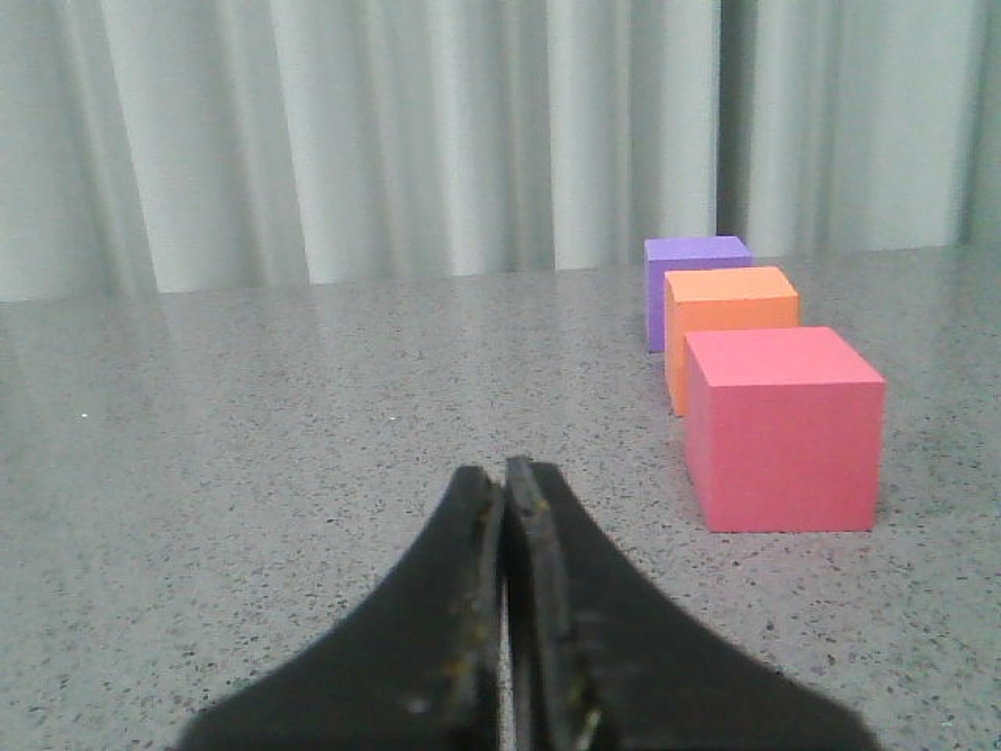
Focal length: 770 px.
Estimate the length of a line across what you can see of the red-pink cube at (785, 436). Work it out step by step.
True size ≈ 8.2 cm
Opposite edges: (785, 329), (785, 531)
Size in the image = 531 − 329 = 202 px
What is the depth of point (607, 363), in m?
0.472
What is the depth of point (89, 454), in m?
0.400
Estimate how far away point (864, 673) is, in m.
0.222
